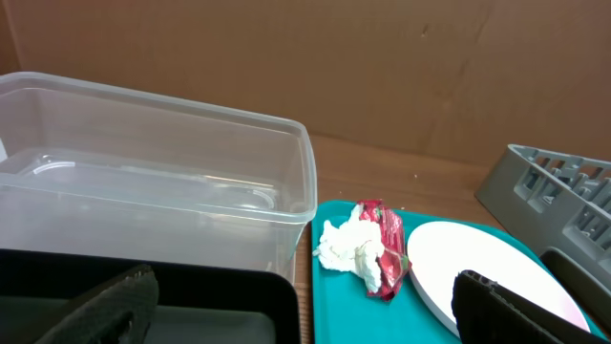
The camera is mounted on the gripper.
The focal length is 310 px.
the teal tray at (x=355, y=318) in-plane end effector correction	right by 4.5 centimeters, down by 17.1 centimeters
axial distance tip to the teal tray at (x=355, y=318)	12.4 centimeters
